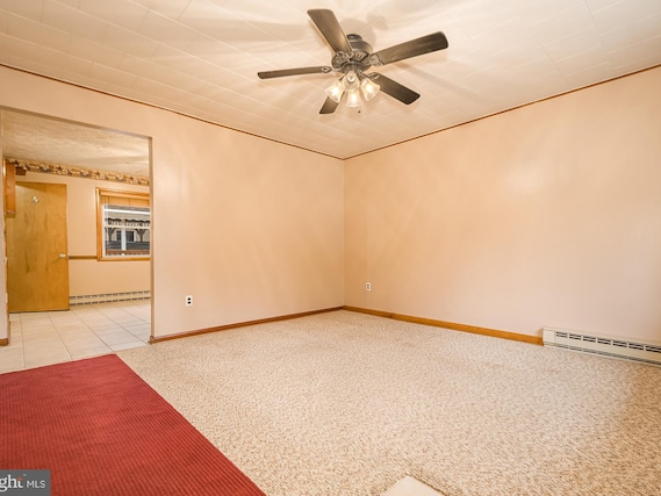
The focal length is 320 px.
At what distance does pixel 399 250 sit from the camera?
493 cm

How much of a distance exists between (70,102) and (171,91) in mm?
955

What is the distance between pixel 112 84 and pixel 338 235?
3671mm

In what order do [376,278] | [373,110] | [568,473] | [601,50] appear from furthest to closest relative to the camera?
[376,278] → [373,110] → [601,50] → [568,473]

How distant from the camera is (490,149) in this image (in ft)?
12.8

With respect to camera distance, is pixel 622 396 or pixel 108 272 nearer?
pixel 622 396

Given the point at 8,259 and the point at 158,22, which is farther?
the point at 8,259

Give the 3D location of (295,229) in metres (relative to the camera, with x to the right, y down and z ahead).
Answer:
(-0.55, -0.30, 5.14)

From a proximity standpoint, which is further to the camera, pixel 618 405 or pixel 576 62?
pixel 576 62

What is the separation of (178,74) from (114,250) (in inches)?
212

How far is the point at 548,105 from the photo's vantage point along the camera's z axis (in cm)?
344

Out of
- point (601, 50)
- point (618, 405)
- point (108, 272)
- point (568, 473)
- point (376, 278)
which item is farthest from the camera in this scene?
point (108, 272)

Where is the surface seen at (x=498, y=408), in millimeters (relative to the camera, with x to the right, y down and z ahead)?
(1129, 1073, 2099)

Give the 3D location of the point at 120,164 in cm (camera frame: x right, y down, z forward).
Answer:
(-399, -159, 624)

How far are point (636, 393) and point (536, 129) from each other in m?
2.72

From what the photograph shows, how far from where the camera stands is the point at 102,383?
2629mm

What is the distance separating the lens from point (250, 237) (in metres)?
4.63

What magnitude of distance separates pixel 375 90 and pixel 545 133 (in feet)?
7.46

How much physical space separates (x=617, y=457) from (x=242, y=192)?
4415mm

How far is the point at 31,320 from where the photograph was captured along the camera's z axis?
514cm

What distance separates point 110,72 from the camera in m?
3.07

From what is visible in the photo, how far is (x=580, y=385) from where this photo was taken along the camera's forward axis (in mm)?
2418

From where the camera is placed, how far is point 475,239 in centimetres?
405
